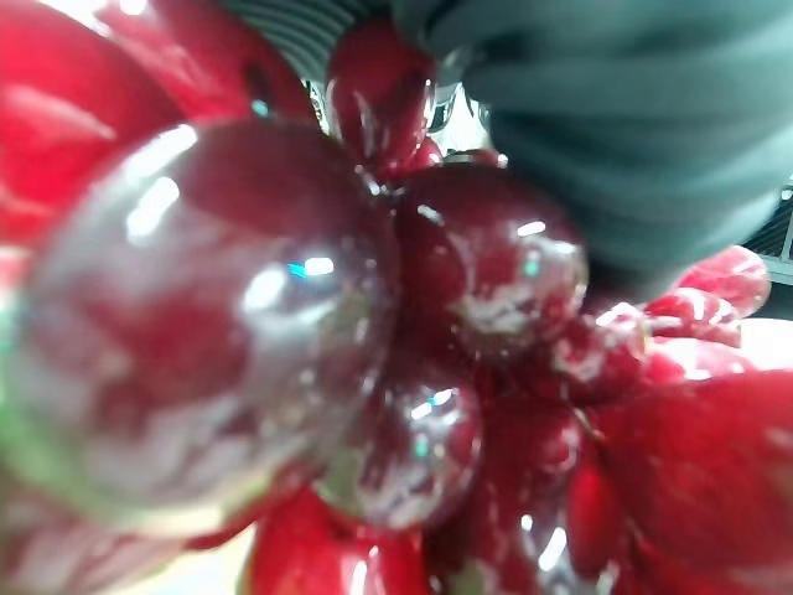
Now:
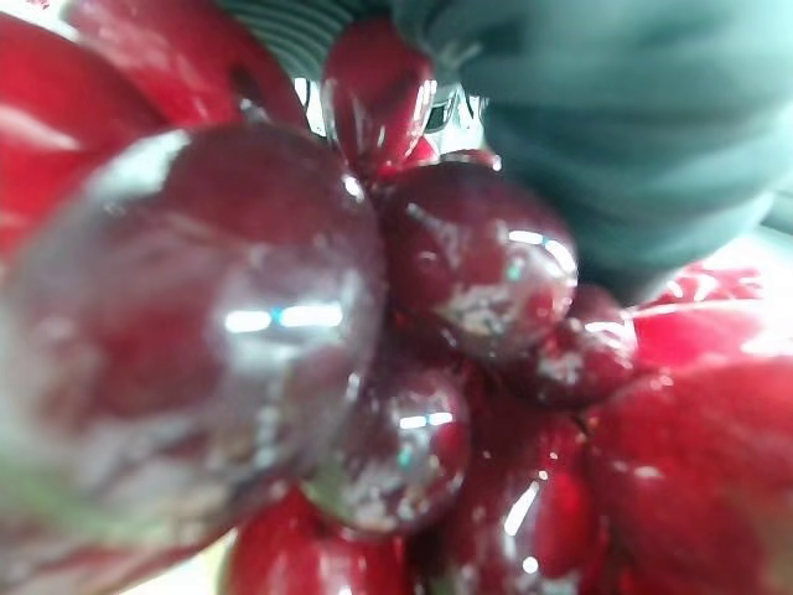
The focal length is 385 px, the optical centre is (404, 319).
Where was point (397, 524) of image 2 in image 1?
moved
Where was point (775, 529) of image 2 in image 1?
out of view
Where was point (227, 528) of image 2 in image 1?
on the gripper
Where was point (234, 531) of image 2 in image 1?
on the gripper
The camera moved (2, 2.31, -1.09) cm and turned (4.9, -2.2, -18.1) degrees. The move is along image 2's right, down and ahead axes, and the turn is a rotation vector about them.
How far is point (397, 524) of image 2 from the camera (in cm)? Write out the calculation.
In image 1: it moved, so can't triangulate
Depth by eye ≈ 5.7 cm
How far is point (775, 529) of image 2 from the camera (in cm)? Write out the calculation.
In image 1: out of view, so can't triangulate
Depth by eye ≈ 5.1 cm
